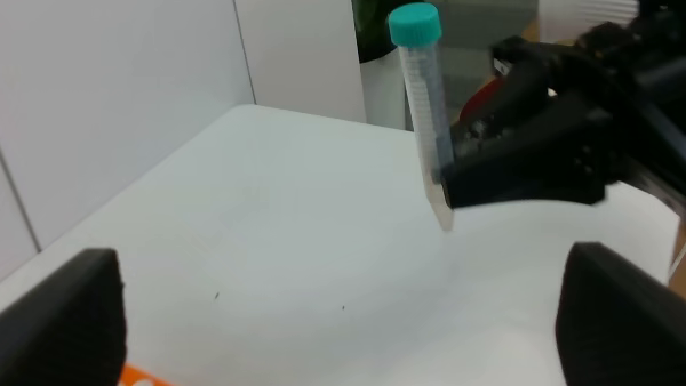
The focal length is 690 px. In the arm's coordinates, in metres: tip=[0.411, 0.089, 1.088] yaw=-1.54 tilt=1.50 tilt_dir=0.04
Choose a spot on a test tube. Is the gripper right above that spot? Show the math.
Test tube: pixel (432, 141)
Going straight down, the gripper lands: below the picture
Gap right in the picture ≈ 0.037 m
Gap up in the picture ≈ 0.163 m
Picture right, in the arm's axes = (cos(yaw), sin(yaw)) = (cos(-1.54), sin(-1.54)) = (0.031, -1.000)
Picture up, in the arm's axes = (-sin(yaw), cos(yaw)) = (1.000, 0.031)
Move = gap right * picture right + gap up * picture up = 0.037 * (0.031, -1.000) + 0.163 * (1.000, 0.031) = (0.164, -0.032) m
New position = tip + move = (0.411, 0.089) + (0.164, -0.032) = (0.575, 0.057) m
Distance to move = sqrt(0.164^2 + (-0.032)^2) = 0.167 m
Lined up (within 0.02 m)? 0.167 >= 0.02, so no
